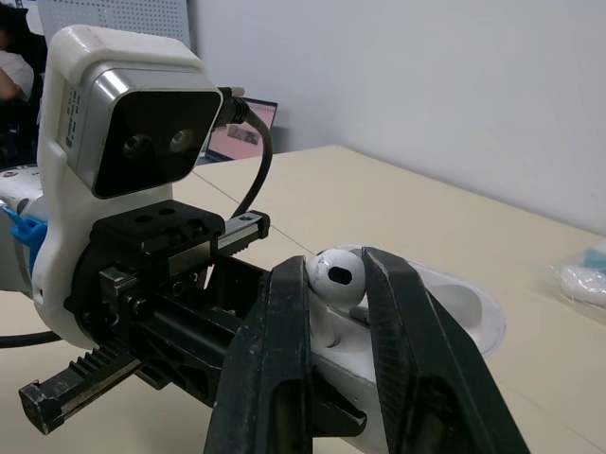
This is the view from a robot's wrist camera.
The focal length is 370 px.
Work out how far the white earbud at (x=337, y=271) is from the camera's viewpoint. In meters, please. Maybe 0.089 meters.
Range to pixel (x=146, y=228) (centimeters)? Roughly 13.0 centimeters.
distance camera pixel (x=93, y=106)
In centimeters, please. Close to 10.0 centimeters.
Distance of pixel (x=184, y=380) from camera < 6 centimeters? no
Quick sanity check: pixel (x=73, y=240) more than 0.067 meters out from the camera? yes
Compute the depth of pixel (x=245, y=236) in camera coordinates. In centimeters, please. 16.1 centimeters, roughly.
